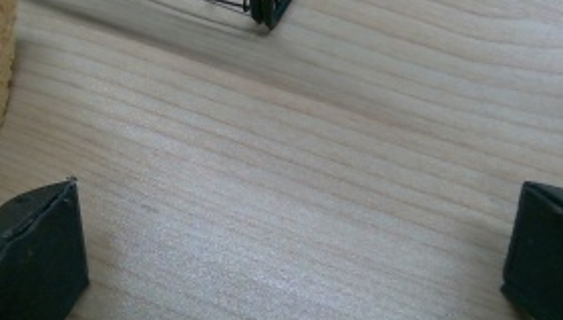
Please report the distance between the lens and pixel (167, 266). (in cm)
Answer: 9.7 centimetres
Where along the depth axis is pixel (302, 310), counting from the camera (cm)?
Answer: 9.5 centimetres
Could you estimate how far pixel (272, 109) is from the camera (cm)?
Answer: 11.8 centimetres
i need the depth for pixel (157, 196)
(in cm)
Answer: 10.5 centimetres
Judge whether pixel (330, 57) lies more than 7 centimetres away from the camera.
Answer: yep
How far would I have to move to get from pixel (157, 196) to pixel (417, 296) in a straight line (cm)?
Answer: 6.4 centimetres
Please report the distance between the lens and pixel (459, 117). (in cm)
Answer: 11.9 centimetres
